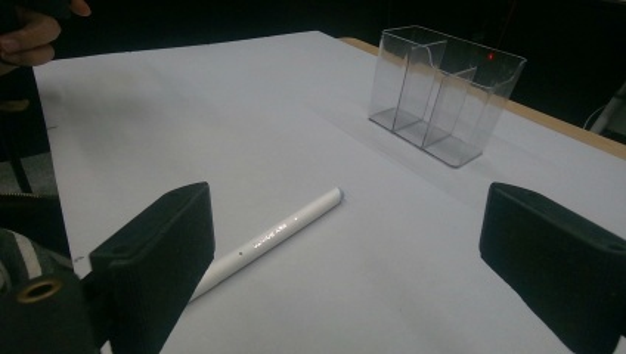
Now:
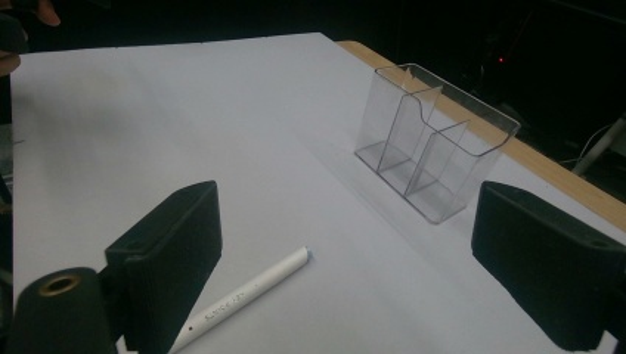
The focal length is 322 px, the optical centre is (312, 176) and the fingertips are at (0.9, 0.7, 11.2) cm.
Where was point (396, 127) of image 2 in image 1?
[404, 96]
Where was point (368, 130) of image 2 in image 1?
[378, 100]
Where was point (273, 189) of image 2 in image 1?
[297, 150]
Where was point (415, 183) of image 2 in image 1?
[430, 138]
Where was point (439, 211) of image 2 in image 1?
[457, 158]
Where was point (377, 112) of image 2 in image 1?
[383, 87]
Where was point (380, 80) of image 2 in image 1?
[388, 41]
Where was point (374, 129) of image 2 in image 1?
[383, 99]
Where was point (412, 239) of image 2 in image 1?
[436, 182]
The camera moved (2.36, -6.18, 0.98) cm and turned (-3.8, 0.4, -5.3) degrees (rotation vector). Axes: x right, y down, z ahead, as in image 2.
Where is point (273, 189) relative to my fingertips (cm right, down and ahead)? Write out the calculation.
Same point in image 1: (297, 150)
Lens distortion: small
Corrected for the turn = (297, 150) rotated by (3.8, -0.4, 5.3) degrees = (298, 127)
Shift in y = 127 − 189 = -62 px
Pixels from centre = 127 − 176 = -49 px
Depth = (focal length × move down − pixels from centre × move ahead) ÷ shift = (322 × (-6.18) − (-49) × 0.98) ÷ (-62) = (-1989.96 − (-48.02)) ÷ (-62) = -1941.94 ÷ (-62) = 31.3 cm
Right of the camera = (x − centre x) × depth ÷ focal length = (273 − 312) × 31.3 ÷ 322 = -3.8 cm
Down from the camera = (y − centre y) × depth ÷ focal length = (189 − 176) × 31.3 ÷ 322 = 1.3 cm
Offset = (right, down, depth) − fingertips = (-3.8, 1.3, 31.3) − (0.9, 0.7, 11.2) = (-4.7, 0.6, 20.1) cm
Between the fingers? no
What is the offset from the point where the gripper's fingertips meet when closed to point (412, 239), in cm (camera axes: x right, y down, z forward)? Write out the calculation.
Same point in image 1: (436, 182)
Lens distortion: small
Corrected for the turn = (436, 182) rotated by (3.8, -0.4, 5.3) degrees = (433, 172)
Shift in y = 172 − 239 = -67 px
Pixels from centre = 172 − 176 = -4 px
Depth = (focal length × move down − pixels from centre × move ahead) ÷ shift = (322 × (-6.18) − (-4) × 0.98) ÷ (-67) = (-1989.96 − (-3.92)) ÷ (-67) = -1986.04 ÷ (-67) = 29.6 cm
Right of the camera = (x − centre x) × depth ÷ focal length = (412 − 312) × 29.6 ÷ 322 = 9.2 cm
Down from the camera = (y − centre y) × depth ÷ focal length = (239 − 176) × 29.6 ÷ 322 = 5.8 cm
Offset = (right, down, depth) − fingertips = (9.2, 5.8, 29.6) − (0.9, 0.7, 11.2) = (8.3, 5.1, 18.4) cm
Between the fingers? no
